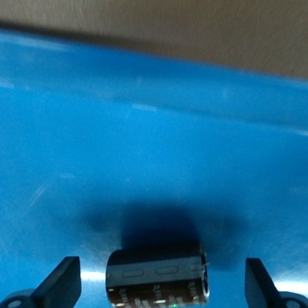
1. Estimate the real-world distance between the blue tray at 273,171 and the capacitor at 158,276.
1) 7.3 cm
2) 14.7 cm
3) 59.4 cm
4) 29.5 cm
1) 7.3 cm
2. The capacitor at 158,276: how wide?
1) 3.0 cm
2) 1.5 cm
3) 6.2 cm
1) 3.0 cm
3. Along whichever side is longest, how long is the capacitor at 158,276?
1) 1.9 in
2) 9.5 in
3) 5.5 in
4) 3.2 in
1) 1.9 in
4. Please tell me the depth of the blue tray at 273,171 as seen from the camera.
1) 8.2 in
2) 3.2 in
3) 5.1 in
3) 5.1 in
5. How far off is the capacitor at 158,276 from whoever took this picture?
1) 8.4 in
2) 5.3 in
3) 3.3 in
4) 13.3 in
2) 5.3 in
